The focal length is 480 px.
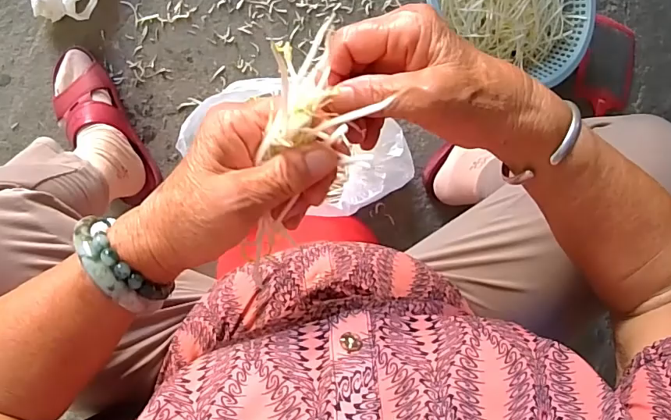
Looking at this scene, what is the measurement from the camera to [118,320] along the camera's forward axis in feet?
0.86

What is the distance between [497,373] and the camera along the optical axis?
0.25 m

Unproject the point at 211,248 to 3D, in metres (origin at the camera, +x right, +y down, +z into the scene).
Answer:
(-0.063, 0.021, 0.241)

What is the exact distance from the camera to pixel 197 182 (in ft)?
0.77

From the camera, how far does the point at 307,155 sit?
9.56 inches

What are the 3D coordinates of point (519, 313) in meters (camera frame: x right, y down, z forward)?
(0.173, 0.102, 0.422)

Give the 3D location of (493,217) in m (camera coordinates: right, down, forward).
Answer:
(0.147, 0.011, 0.430)

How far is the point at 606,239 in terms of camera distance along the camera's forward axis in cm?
28.1

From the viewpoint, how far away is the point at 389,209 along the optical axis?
0.76 metres

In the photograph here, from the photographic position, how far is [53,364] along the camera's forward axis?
0.803 feet

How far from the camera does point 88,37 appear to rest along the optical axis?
1.996ft

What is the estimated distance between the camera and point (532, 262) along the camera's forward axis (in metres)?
0.40
